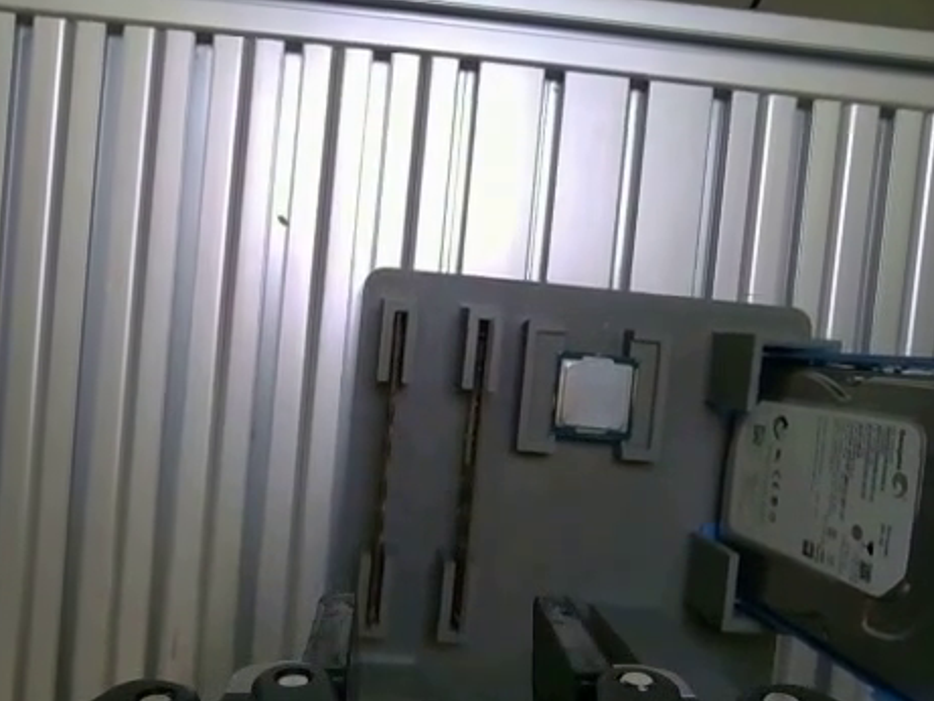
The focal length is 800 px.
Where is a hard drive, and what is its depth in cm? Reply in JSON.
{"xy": [880, 531], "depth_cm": 25.9}
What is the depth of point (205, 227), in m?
0.356
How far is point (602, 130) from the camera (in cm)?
36.3
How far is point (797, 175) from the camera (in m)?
0.373
